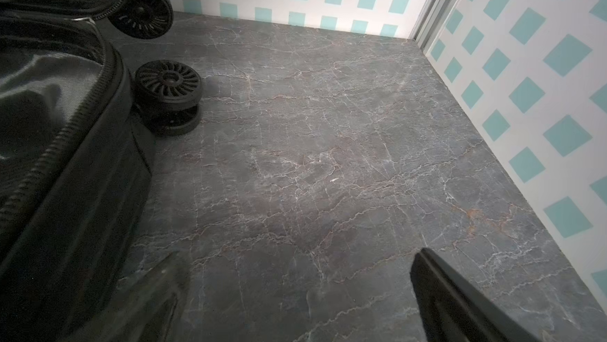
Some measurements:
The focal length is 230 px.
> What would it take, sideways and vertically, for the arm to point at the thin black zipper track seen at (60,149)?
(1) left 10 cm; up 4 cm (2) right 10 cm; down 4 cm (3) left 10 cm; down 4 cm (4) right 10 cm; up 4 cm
1
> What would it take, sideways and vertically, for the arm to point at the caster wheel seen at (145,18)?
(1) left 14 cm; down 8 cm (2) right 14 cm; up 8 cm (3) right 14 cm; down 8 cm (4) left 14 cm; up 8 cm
4
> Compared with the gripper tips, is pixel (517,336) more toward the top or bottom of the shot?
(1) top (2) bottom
2
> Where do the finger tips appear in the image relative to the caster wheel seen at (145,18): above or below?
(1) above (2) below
2
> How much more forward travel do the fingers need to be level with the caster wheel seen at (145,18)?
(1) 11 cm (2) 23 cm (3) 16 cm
3
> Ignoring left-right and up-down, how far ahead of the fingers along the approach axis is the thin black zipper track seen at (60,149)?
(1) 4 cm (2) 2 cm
2
